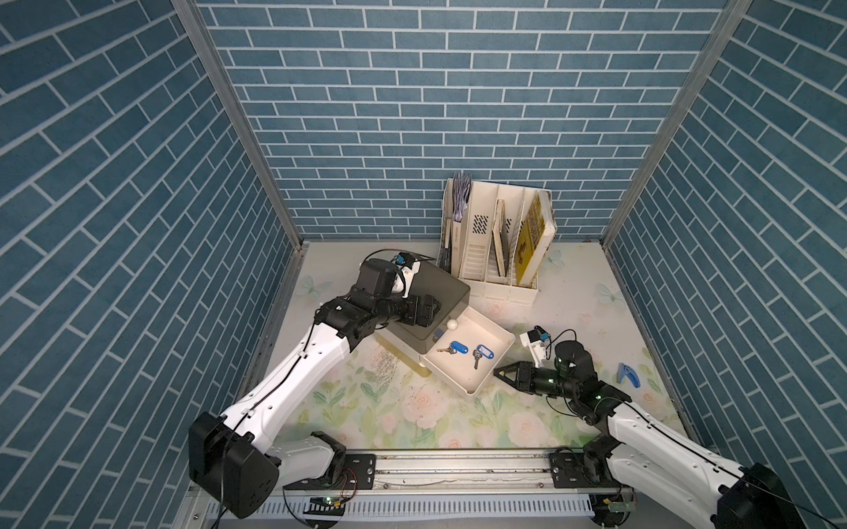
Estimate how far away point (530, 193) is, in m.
1.027
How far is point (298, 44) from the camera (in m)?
0.773
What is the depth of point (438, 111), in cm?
89.4
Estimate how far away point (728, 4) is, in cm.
71.7
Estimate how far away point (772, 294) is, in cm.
64.8
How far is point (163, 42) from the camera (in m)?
0.671
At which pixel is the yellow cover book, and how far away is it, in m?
(536, 217), 0.974 m
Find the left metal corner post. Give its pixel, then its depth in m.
(189, 12), 0.703 m
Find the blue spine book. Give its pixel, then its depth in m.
(460, 203), 0.901 m
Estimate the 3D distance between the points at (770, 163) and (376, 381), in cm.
101.7
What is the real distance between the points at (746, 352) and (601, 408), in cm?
39.0
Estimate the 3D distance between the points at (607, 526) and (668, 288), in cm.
63.5
